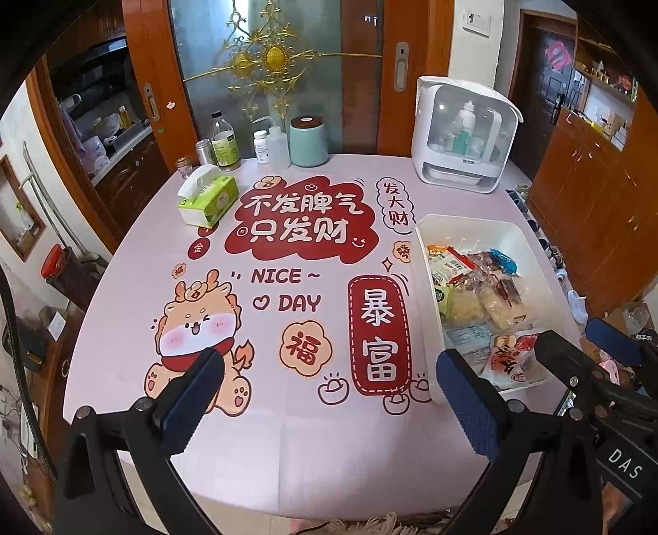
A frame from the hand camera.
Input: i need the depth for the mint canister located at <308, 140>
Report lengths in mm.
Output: ~608 mm
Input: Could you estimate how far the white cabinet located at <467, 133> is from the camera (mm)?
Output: ~497 mm
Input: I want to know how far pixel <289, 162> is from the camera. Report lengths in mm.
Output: ~685 mm
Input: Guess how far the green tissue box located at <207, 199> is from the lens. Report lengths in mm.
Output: ~508 mm
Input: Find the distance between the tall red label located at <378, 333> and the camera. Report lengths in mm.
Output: ~386 mm
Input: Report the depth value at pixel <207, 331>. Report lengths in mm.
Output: ~393 mm
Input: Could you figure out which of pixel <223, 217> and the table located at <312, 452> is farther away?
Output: pixel <223, 217>
